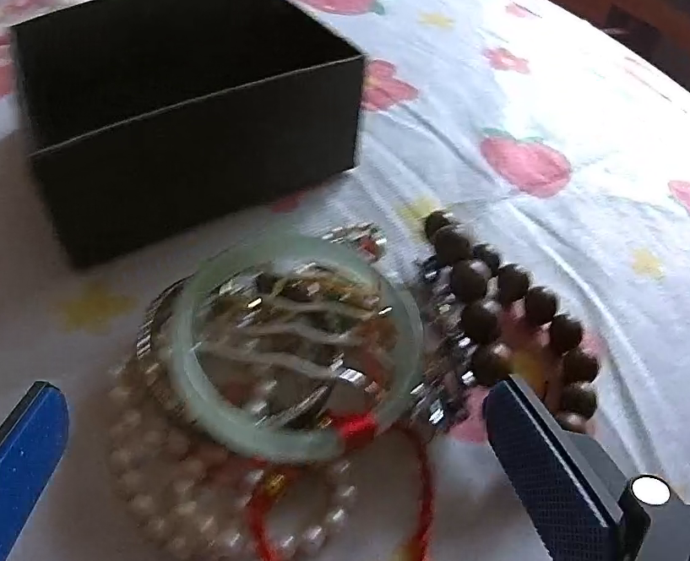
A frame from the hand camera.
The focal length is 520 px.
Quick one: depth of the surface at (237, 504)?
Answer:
12.9 centimetres
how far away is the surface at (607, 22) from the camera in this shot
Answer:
111.8 centimetres
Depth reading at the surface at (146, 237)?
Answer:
18.3 centimetres
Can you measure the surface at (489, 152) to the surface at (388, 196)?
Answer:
6.4 centimetres
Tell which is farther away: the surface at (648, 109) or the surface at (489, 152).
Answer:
The surface at (648, 109)
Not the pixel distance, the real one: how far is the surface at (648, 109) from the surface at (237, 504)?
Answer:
33.5 centimetres
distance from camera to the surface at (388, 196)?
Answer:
21.7 centimetres
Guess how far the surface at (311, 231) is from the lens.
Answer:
20.1 centimetres
